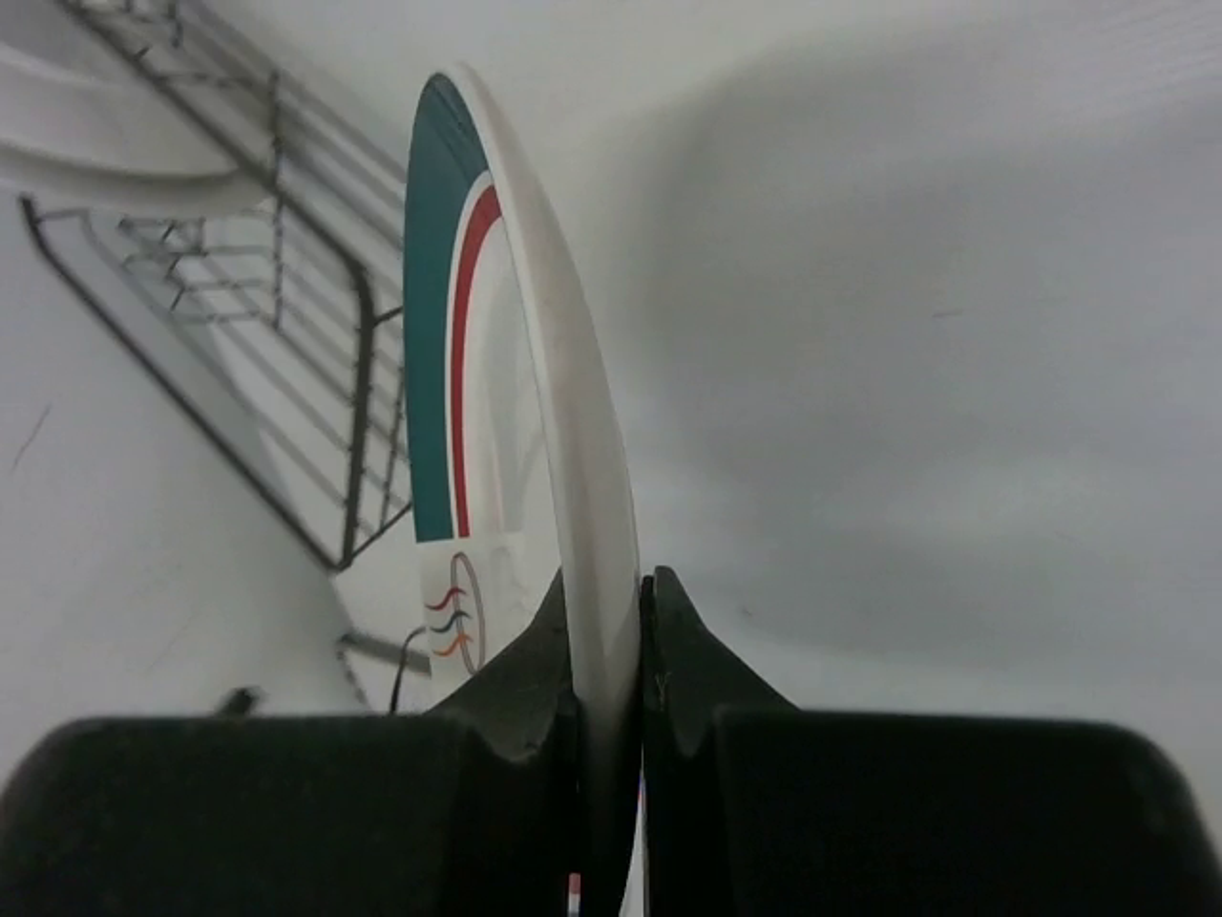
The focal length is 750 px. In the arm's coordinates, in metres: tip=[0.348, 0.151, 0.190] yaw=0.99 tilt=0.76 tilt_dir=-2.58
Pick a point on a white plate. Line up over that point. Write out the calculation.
White plate: at (73, 106)
Spot straight below the gripper: (960, 309)
Error right in the image ~ -0.408 m
Error up in the image ~ 0.056 m
Image right, in the arm's axes = (cos(yaw), sin(yaw)) = (cos(0.99), sin(0.99)) = (0.549, 0.836)
Image up, in the arm's axes = (-sin(yaw), cos(yaw)) = (-0.836, 0.549)
Move = error right * image right + error up * image up = -0.408 * (0.549, 0.836) + 0.056 * (-0.836, 0.549) = (-0.271, -0.310) m
Goal = tip + move = (0.348, 0.151) + (-0.271, -0.310) = (0.077, -0.159) m
Length of the move = sqrt((-0.271)**2 + (-0.310)**2) = 0.412 m
Lined up before moving (within 0.02 m)? 0.412 >= 0.02, so no
